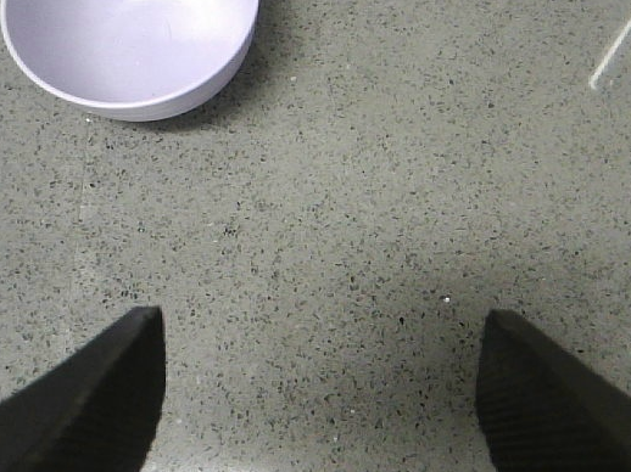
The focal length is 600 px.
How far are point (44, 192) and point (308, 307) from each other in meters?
0.164

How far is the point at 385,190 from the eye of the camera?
34.0cm

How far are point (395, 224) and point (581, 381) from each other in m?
0.246

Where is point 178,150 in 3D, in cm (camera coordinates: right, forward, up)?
(-8.0, 35.0, 5.0)

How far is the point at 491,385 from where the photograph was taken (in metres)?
0.114

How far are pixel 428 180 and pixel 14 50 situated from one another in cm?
22.9

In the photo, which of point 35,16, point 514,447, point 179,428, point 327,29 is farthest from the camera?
point 327,29

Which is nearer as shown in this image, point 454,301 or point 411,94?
point 454,301

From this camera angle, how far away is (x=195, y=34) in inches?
14.17

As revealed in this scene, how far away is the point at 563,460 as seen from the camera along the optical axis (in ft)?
0.280

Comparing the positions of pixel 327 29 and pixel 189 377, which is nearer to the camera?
pixel 189 377

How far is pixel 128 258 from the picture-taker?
13.08 inches

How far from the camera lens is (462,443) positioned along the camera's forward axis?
30.2 cm

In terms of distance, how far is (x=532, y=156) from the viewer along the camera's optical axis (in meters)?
0.343

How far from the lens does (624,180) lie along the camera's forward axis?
33.7cm

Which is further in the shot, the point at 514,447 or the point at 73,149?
the point at 73,149

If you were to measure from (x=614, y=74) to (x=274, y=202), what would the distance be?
0.717 feet

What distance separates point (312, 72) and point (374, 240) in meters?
0.113

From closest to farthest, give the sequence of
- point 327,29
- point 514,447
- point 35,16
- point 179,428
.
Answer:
point 514,447
point 179,428
point 35,16
point 327,29

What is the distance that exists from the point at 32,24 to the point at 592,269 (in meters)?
0.331

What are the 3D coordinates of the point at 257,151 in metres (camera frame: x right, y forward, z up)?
(-0.034, 0.349, 0.049)

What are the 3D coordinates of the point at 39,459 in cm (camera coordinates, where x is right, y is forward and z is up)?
(-3.1, 7.0, -2.5)

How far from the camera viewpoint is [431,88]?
35.8 cm
